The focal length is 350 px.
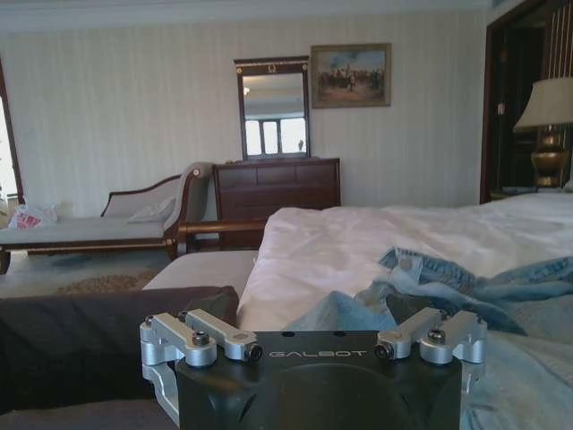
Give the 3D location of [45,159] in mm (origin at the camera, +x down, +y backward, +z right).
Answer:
(-615, -3622, -2505)

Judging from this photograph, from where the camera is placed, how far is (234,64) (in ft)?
11.48

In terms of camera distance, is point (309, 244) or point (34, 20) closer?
point (309, 244)

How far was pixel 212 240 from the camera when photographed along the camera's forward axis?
357.4cm

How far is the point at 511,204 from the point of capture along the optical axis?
1.59m

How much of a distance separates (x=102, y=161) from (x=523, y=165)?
13.991 feet

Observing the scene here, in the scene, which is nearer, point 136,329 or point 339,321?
point 339,321

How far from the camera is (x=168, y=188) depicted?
3.53 m

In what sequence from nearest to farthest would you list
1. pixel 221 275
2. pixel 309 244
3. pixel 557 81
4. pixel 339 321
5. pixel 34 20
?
pixel 339 321, pixel 309 244, pixel 221 275, pixel 557 81, pixel 34 20

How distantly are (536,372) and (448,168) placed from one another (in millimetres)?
3738

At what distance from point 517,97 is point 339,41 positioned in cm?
180.2

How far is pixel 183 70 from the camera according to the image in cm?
350.7

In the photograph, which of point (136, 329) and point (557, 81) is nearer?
point (136, 329)

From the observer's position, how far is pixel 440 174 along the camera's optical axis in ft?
12.16

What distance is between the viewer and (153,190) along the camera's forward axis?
3.54 metres

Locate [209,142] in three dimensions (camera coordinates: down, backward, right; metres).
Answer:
(-0.786, -3.626, -0.797)

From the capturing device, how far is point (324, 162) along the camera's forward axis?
10.529 feet

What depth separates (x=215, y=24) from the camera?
344.2cm

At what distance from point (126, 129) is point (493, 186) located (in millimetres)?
3789

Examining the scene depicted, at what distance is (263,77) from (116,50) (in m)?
1.47

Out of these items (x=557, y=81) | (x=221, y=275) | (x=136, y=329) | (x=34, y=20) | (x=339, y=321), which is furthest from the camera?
(x=34, y=20)

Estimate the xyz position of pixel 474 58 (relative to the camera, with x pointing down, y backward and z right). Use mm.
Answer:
(-1622, -3534, 1892)

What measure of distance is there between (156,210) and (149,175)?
2.389ft
